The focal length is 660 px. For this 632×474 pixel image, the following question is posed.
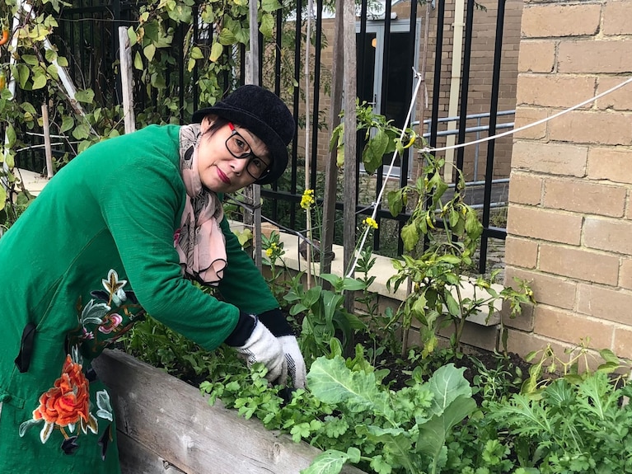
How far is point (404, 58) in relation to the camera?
392 inches

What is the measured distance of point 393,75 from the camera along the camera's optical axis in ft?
33.8

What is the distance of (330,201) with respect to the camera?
2.57m

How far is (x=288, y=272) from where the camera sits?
3.23m

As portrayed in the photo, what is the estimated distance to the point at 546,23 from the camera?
2323 mm

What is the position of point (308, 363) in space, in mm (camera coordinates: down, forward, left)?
(471, 2452, 27)

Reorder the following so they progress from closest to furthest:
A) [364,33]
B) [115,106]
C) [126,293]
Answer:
[126,293]
[364,33]
[115,106]

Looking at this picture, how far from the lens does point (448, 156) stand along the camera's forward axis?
8.62 m

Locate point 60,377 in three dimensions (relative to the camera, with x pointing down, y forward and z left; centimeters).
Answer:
(44, 209, 81)

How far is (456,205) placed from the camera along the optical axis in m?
2.58

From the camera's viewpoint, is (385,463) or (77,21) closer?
(385,463)

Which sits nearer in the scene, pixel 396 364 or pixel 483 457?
pixel 483 457

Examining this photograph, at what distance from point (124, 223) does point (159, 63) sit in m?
2.36

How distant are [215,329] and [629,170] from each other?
1.45 metres

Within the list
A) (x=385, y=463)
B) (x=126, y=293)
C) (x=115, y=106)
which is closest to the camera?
(x=385, y=463)

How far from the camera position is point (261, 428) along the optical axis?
6.48 ft

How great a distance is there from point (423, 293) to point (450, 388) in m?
0.80

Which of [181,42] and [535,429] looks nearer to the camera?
[535,429]

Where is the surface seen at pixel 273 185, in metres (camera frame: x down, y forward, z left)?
(-0.32, 4.10, 0.26)

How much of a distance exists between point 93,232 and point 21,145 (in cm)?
250

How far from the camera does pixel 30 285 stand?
6.45 ft

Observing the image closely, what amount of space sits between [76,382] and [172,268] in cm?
64

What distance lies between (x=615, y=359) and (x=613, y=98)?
87cm
